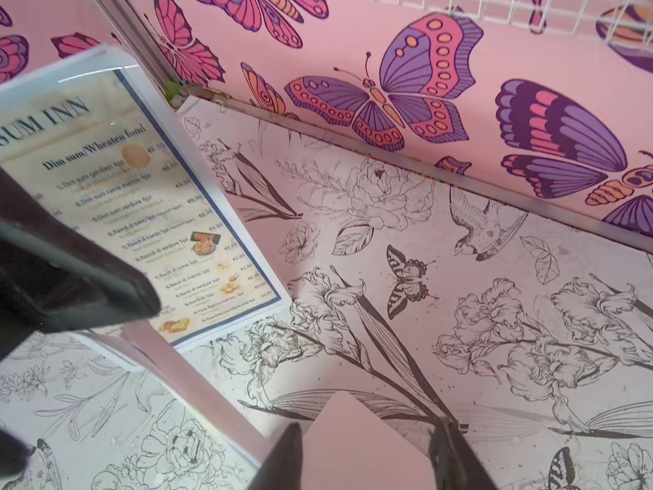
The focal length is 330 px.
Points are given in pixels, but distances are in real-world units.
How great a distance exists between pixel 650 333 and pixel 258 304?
473 mm

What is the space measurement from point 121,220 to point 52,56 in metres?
0.423

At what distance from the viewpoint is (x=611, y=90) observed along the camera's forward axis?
299 mm

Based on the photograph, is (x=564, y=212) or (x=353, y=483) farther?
(x=564, y=212)

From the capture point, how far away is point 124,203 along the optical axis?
1.081 feet

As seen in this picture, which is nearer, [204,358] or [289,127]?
[204,358]

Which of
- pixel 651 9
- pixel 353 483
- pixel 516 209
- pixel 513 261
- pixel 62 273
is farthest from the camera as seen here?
pixel 516 209

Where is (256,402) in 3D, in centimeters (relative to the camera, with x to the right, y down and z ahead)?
(-8.4, 18.2, 42.3)

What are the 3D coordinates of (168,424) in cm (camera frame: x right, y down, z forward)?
(-19.4, 21.0, 44.0)

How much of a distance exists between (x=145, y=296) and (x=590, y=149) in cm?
45.4

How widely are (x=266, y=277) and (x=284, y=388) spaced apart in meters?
0.131

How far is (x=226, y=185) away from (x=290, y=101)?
0.173 m

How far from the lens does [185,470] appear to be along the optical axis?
0.412 metres

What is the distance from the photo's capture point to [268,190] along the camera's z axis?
0.552m

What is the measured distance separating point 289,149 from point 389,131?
17.1 cm

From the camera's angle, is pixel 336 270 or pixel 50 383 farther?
pixel 50 383

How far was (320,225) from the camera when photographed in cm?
50.4

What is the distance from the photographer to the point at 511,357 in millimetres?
368

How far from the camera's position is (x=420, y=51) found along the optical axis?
38.2cm

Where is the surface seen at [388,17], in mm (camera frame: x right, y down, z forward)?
(71, -236, 371)

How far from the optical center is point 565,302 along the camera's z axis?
37.6 centimetres

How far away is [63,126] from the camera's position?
0.283m

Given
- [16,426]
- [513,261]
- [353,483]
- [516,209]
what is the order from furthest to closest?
[16,426] > [516,209] > [513,261] > [353,483]
